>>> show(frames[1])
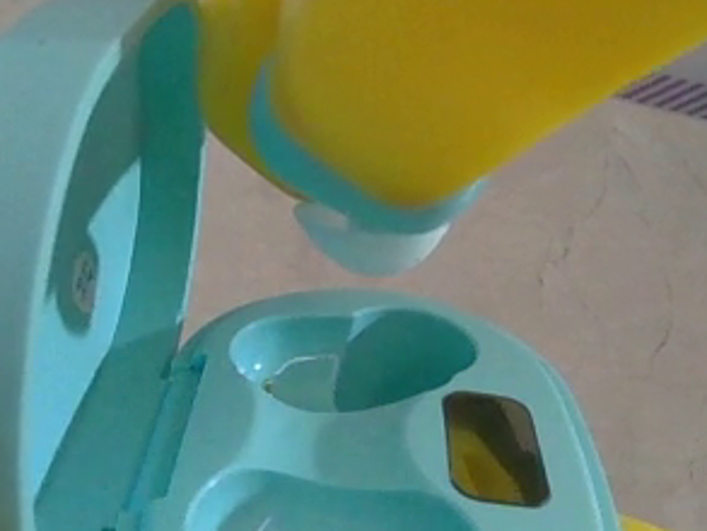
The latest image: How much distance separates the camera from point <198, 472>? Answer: Around 8 centimeters.
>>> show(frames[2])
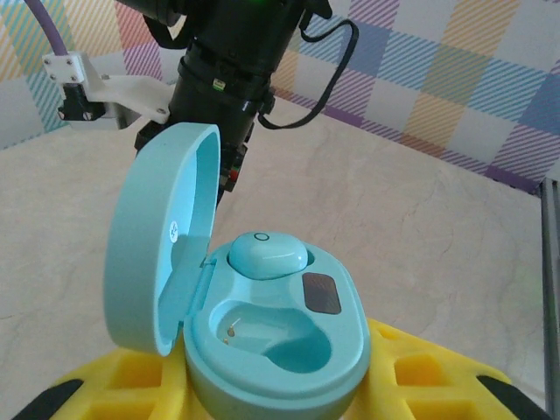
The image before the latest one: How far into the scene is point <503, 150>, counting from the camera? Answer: Around 7 centimeters.
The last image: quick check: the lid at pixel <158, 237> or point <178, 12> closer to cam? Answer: The lid at pixel <158, 237>.
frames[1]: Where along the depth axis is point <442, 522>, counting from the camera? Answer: Around 7 centimeters.
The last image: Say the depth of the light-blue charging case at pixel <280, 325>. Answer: Around 7 centimeters.
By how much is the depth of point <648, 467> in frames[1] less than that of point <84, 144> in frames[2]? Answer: 11 centimeters.
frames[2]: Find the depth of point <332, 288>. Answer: Around 8 centimeters.
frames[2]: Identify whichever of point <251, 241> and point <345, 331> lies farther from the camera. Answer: Point <251, 241>.
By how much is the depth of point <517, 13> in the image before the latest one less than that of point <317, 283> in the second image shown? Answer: 2 centimeters.
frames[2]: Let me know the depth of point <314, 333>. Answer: Around 7 centimeters.
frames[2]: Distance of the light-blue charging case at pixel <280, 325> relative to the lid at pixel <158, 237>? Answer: Around 4 centimeters.
